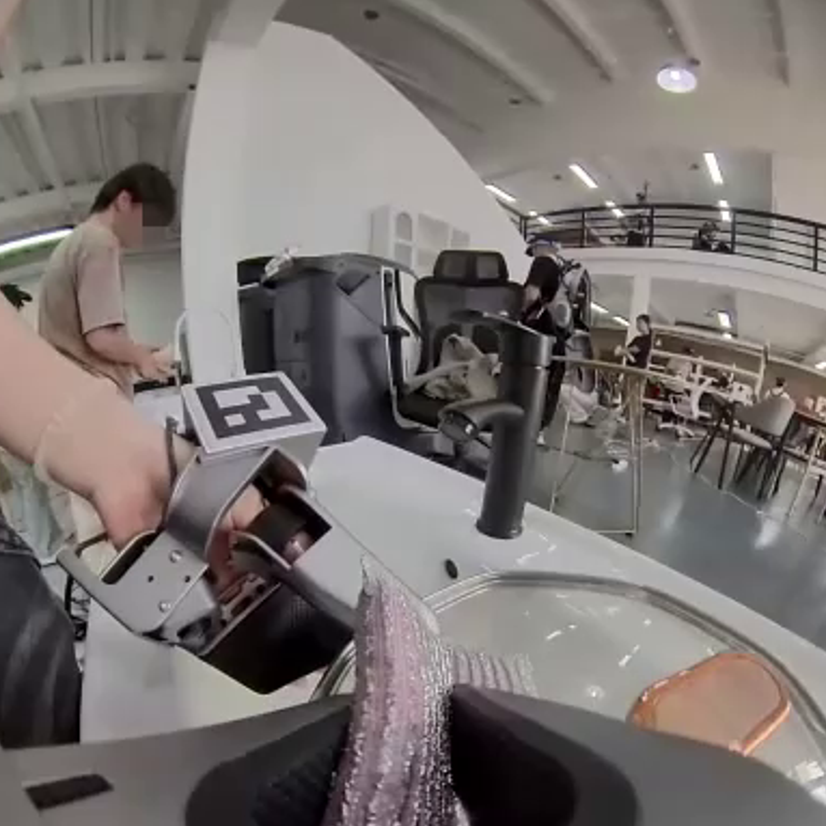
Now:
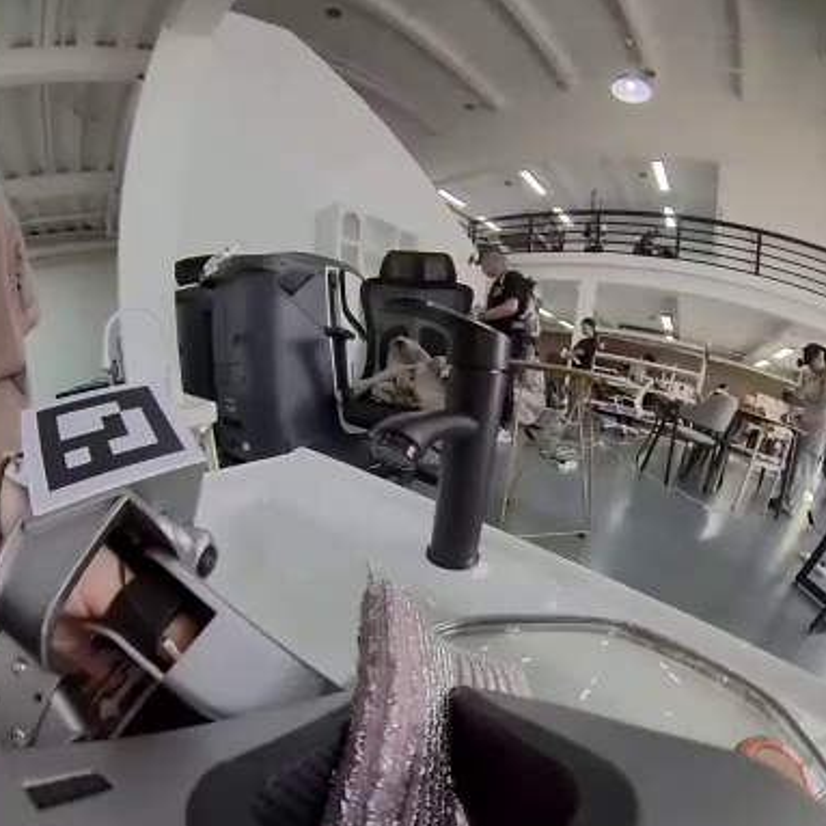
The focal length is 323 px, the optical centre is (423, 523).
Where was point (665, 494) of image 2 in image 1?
[719, 499]
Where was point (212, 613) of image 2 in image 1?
[325, 531]
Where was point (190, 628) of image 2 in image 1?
[307, 541]
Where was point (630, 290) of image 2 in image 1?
[686, 285]
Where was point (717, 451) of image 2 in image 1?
[773, 456]
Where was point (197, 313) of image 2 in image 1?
[258, 312]
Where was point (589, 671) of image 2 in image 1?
[612, 623]
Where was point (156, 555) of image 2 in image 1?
[291, 488]
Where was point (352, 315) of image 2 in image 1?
[407, 314]
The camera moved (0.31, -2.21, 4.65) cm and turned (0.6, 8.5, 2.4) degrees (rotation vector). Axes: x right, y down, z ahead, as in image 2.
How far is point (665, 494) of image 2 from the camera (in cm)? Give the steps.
Same point in image 1: (719, 499)
Lens distortion: too large to triangulate
Estimated depth ≈ 193.1 cm
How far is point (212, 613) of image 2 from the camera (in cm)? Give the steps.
Same point in image 1: (325, 531)
Lens distortion: too large to triangulate
Estimated depth ≈ 9.2 cm
